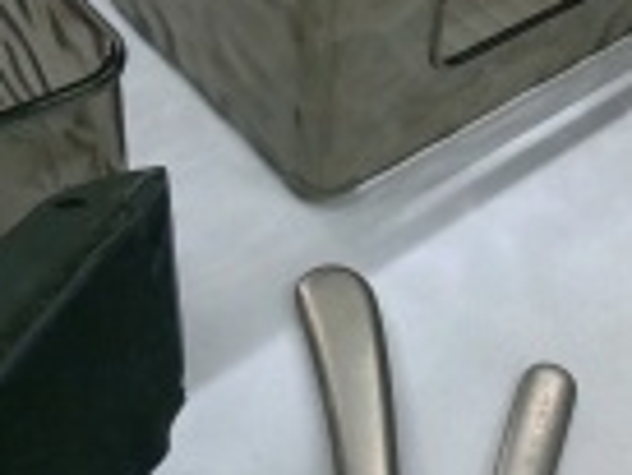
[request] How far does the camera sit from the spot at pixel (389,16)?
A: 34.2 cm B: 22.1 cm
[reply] B
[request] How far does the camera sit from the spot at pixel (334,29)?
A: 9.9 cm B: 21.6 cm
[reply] B
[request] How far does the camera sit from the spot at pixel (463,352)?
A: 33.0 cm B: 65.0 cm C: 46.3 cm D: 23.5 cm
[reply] D
